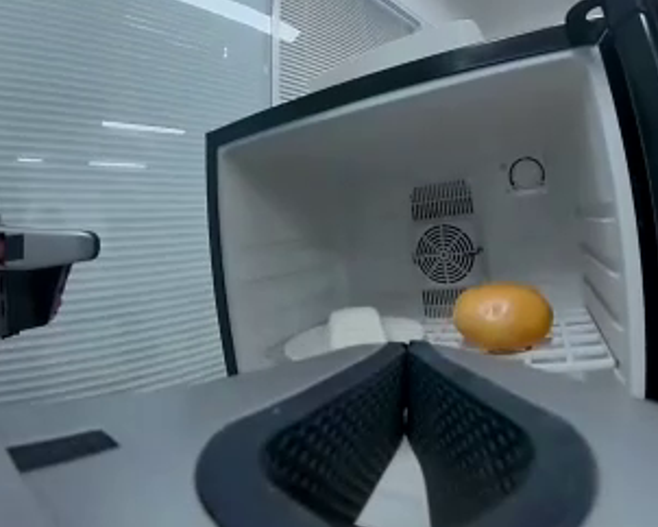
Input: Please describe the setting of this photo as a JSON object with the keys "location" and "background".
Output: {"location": "in front of an open compact refrigerator with a white interior", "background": "window blinds"}
Input: How far away does point <347, 366> sit from the point where this was shot in cm?
Output: Maybe 9.9 cm.
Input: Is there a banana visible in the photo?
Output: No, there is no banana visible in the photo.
Input: Give me the difference in range between point <162, 179> and point <648, 201>, the first being farther. [cm]
Output: About 72.7 cm.
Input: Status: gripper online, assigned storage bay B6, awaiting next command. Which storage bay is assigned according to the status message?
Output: Bay B6
Input: Camera-to-orange at <500, 316> range in cm?
Output: Roughly 26.5 cm.
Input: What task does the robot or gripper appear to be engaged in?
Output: It appears to be reaching toward items inside a small open refrigerator, either to retrieve or to place something.
